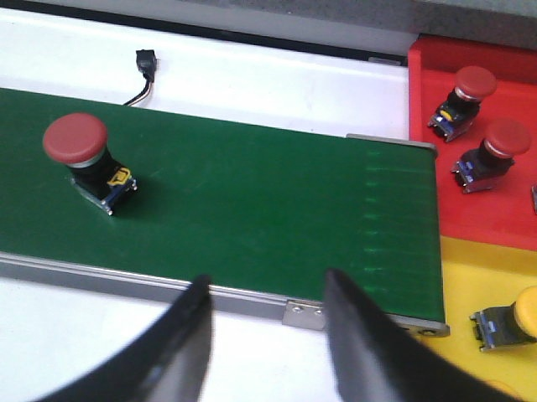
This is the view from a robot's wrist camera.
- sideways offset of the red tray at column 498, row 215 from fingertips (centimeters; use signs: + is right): +21.8
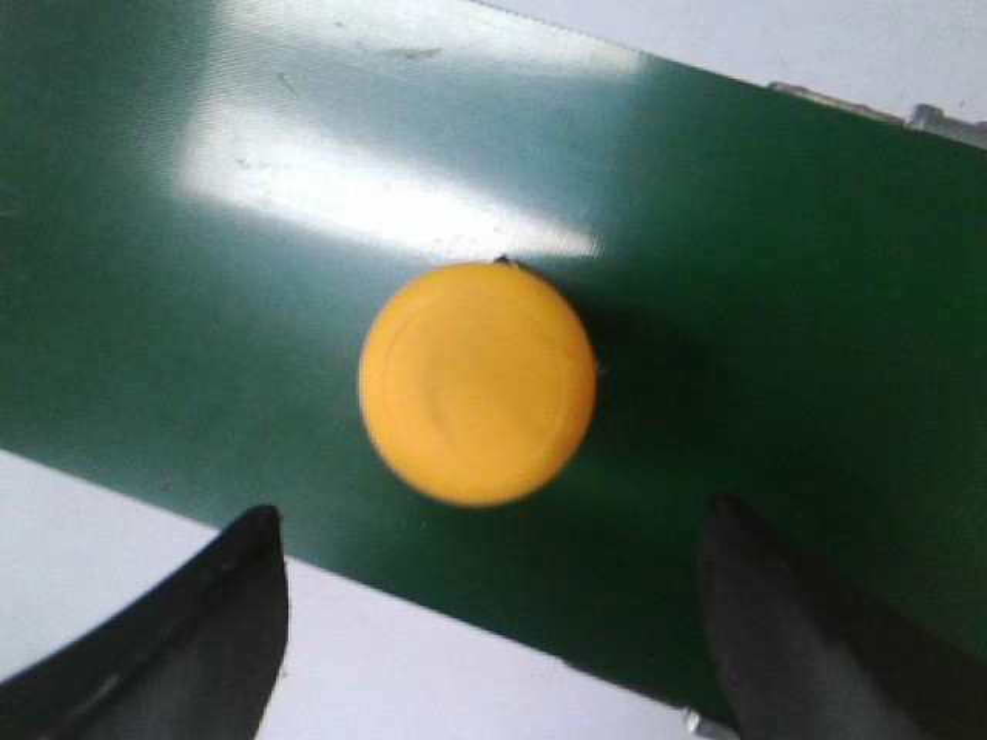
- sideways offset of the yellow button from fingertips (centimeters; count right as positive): -0.5
